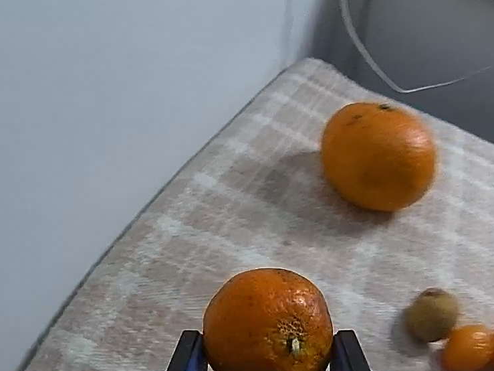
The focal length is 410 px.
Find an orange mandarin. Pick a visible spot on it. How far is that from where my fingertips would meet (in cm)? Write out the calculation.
Where the fingertips would meet: pixel (268, 344), depth ~ 13.1 cm
Orange mandarin: pixel (269, 332), depth ~ 10.3 cm
Ahead = object depth - fingertip depth = 10.3 - 13.1 = -2.8 cm
Right of the fingertips ~ 0.0 cm
Down from the fingertips ~ -1.0 cm
Straight-line distance = sqrt(ahead**2 + right**2 + down**2) = sqrt((-2.8)**2 + 0.0**2 + (-1.0)**2) = 3.0 cm
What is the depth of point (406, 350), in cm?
18.0
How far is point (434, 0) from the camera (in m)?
0.40
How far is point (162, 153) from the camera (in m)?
0.21
